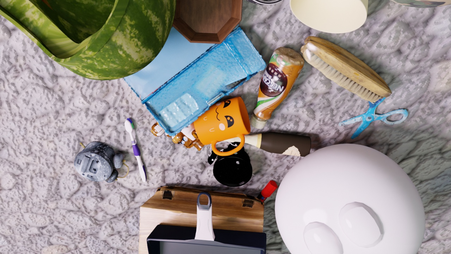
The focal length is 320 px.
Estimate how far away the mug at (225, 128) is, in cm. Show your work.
Edge pixels: (198, 137), (249, 120)
Actual span across the line of sight ≈ 10.9 cm
Span in pixels = √((249 − 198)² + (137 − 120)²) = 54 px
Distance from the camera = focal length × actual span / span in pixels = 320 × 10.9 / 54 = 64.6 cm
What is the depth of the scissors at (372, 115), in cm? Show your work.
Edge pixels: (338, 124), (408, 112)
Actual span across the line of sight ≈ 14.3 cm
Span in pixels = √((408 − 338)² + (124 − 112)²) = 71 px
Distance from the camera = focal length × actual span / span in pixels = 320 × 14.3 / 71 = 64.5 cm
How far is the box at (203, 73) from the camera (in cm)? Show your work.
Edge pixels: (143, 104), (242, 30)
Actual span across the line of sight ≈ 22.7 cm
Span in pixels = √((242 − 143)² + (104 − 30)²) = 124 px
Distance from the camera = focal length × actual span / span in pixels = 320 × 22.7 / 124 = 58.6 cm
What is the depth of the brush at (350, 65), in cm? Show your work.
Edge pixels: (304, 41), (389, 95)
Actual span across the line of sight ≈ 18.3 cm
Span in pixels = √((389 − 304)² + (95 − 41)²) = 101 px
Distance from the camera = focal length × actual span / span in pixels = 320 × 18.3 / 101 = 58.0 cm
